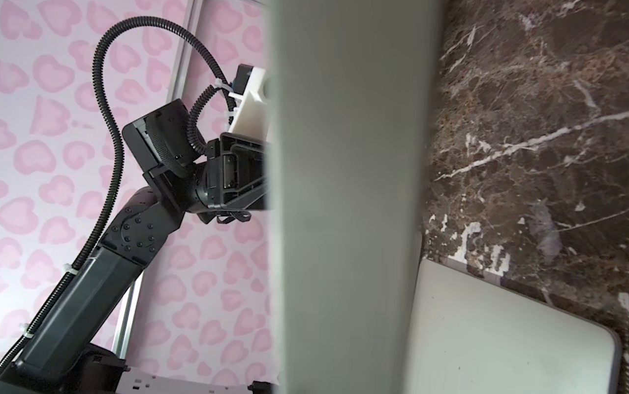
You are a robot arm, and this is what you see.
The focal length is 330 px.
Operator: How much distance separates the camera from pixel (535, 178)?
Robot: 29 centimeters.
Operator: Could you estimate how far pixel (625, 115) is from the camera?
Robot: 23 centimeters.
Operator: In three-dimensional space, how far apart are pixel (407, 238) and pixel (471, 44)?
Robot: 43 centimeters.
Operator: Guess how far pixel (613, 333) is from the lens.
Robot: 21 centimeters.
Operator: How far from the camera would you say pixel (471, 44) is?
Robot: 41 centimeters.
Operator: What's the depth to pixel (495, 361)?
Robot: 29 centimeters.
